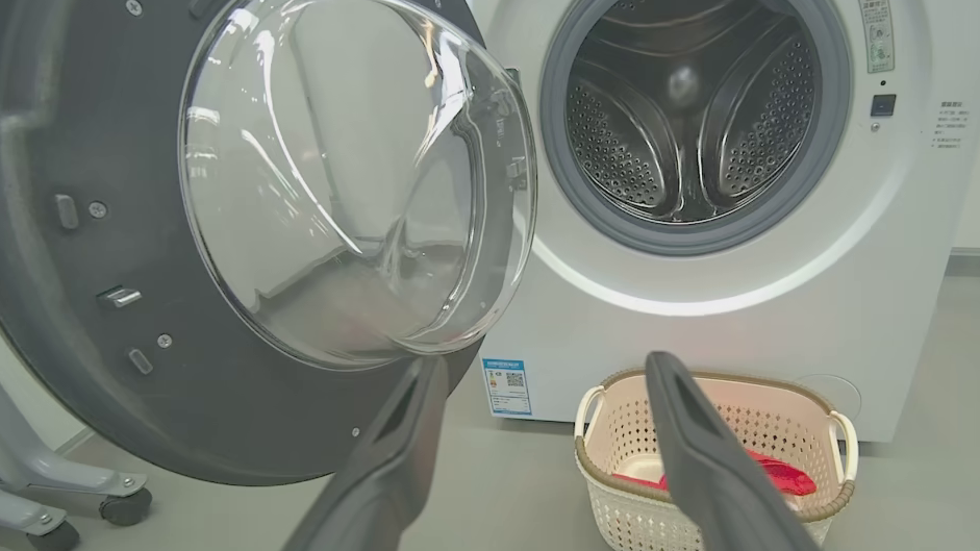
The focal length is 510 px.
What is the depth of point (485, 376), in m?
0.789
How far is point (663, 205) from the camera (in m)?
0.639
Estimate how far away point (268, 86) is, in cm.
28.3
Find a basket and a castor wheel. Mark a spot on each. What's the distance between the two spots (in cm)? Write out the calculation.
Basket: at (780, 417), depth ≈ 65.5 cm
Castor wheel: at (123, 510), depth ≈ 58.1 cm
Difference across the image ≈ 81.7 cm
Depth difference = 65.5 − 58.1 = 7.4 cm
Distance = √(difference across the image² + depth difference²) = √(81.7² + 7.4²) = 82.0 cm
